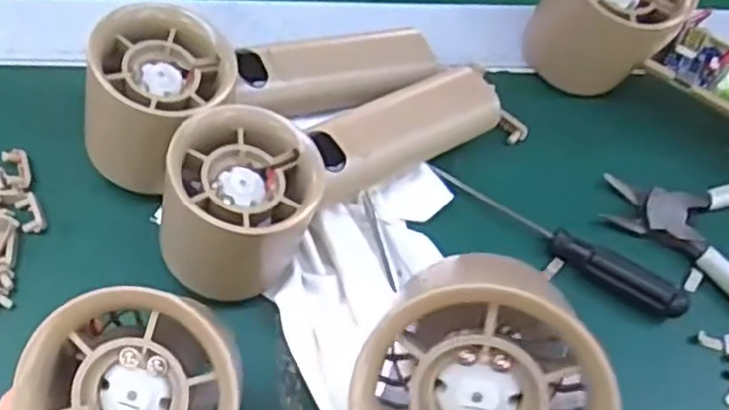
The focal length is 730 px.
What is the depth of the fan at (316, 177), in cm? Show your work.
Opposite edges: (180, 285), (473, 69)
Physical size across the view ≈ 15.2 cm
Size in pixels = √((473 - 180)² + (285 - 69)²) = 364 px
Distance from the camera = focal length × physical size / size in pixels = 730 × 15.2 / 364 = 30.5 cm
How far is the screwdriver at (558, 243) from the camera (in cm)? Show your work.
Opposite edges: (436, 166), (685, 313)
Physical size across the view ≈ 12.6 cm
Size in pixels = √((685 - 436)² + (313 - 166)²) = 289 px
Distance from the camera = focal length × physical size / size in pixels = 730 × 12.6 / 289 = 31.8 cm
